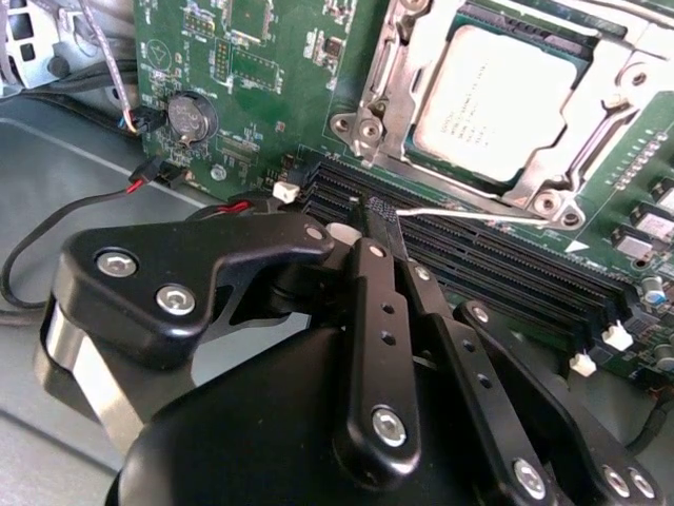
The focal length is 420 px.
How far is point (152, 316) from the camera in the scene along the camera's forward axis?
6.8 centimetres

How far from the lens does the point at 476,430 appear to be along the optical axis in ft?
0.236

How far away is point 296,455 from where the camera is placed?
61 mm

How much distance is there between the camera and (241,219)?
106 mm

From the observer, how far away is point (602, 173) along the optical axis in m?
0.142

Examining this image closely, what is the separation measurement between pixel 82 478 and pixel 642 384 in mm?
223

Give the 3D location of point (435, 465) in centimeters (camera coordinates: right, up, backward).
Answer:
(1.7, -3.6, -6.9)

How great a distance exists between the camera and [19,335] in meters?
0.139

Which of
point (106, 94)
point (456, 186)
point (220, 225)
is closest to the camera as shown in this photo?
point (220, 225)

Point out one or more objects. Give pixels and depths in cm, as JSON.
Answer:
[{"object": "cpu cover", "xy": [558, 158], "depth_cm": 13.9}, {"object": "thin metal locking lever", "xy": [474, 216], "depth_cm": 16.6}, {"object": "coin battery", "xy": [191, 117], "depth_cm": 18.1}]

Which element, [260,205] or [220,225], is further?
[260,205]

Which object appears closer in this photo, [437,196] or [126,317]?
[126,317]

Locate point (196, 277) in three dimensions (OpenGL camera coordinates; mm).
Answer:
(-27, -5, -81)

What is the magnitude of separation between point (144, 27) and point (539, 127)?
6.22 inches

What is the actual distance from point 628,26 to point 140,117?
0.182 meters

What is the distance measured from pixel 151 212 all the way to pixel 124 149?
0.159 feet

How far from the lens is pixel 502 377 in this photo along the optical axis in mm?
104

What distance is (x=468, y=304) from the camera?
0.396 feet
